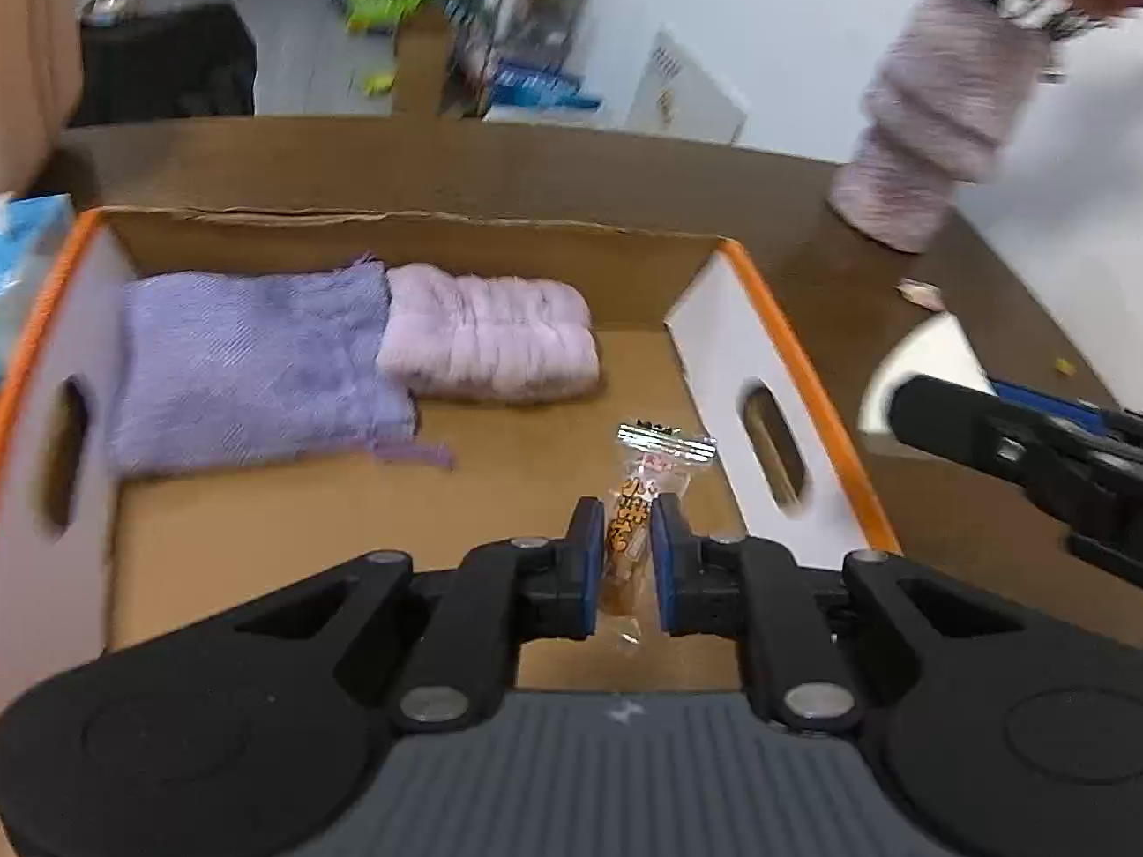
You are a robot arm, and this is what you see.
The fluffy pink rolled towel at (x=492, y=335): which way does the flat purple knit cloth at (x=254, y=361) have to move to get there, right or left? Answer in JSON.
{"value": "right"}

Considering only width, is the fluffy pink rolled towel at (x=492, y=335) narrow enough to pass between fingers opened to 3 centimetres? Answer in JSON.
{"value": false}

Up or down in the image: which way must the flat purple knit cloth at (x=254, y=361) move to reach the cardboard box at (x=422, y=494)? Answer in JSON.
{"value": "down"}

Relative to the photo, should the cardboard box at (x=422, y=494) be pushed down or up so it arrives at the fluffy pink rolled towel at (x=492, y=335)? Answer in JSON.
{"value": "up"}

